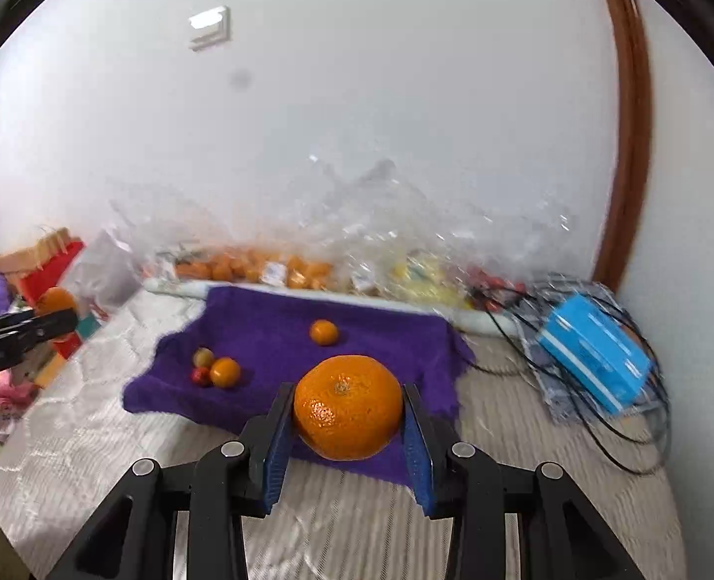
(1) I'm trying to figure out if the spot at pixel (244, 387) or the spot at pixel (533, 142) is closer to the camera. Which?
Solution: The spot at pixel (244, 387)
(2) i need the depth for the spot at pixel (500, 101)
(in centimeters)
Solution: 40.1 cm
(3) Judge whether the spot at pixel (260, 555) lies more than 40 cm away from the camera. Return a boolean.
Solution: False
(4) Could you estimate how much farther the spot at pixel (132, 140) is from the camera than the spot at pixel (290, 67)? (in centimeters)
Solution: 8.2 cm
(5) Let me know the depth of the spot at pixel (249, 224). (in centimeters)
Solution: 57.4 cm
